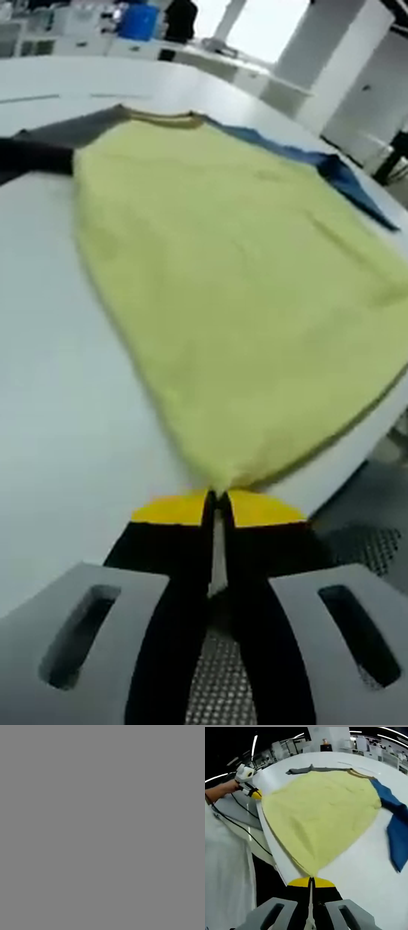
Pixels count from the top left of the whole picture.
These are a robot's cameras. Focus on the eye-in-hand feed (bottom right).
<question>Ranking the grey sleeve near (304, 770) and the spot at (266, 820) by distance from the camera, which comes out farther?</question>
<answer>The grey sleeve near (304, 770)</answer>
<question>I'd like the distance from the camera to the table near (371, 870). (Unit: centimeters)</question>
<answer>10.4 centimeters</answer>
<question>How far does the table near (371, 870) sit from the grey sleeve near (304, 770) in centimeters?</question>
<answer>56.1 centimeters</answer>
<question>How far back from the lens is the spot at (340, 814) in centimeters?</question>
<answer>18.1 centimeters</answer>
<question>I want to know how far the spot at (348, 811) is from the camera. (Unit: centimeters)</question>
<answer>18.2 centimeters</answer>
